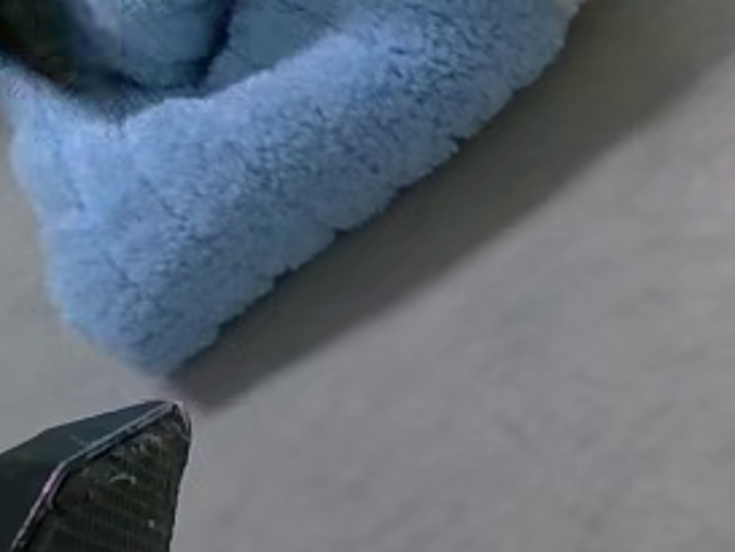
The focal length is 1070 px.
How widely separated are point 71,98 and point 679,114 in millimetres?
99

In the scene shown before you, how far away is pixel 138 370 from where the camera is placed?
0.583 feet

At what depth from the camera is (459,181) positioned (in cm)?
17.9

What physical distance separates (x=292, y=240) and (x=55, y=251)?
0.040 metres

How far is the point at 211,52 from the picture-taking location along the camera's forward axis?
17.9cm

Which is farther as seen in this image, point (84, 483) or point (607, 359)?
point (607, 359)

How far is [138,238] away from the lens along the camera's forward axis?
0.549ft

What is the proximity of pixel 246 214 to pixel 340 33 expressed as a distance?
3.1 cm

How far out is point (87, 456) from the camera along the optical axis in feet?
0.265

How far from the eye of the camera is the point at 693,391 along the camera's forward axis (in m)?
0.140

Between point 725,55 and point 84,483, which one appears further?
point 725,55

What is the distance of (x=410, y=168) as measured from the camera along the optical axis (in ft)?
0.552

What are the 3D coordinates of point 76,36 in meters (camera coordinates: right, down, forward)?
(-0.045, -0.037, 0.172)

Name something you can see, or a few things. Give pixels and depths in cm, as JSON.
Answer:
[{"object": "towel", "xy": [335, 12], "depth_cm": 16.5}]

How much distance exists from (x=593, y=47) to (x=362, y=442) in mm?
79

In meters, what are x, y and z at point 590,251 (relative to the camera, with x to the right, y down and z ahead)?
(0.034, -0.004, 0.160)

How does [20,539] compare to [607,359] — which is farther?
[607,359]

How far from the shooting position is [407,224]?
0.178 m
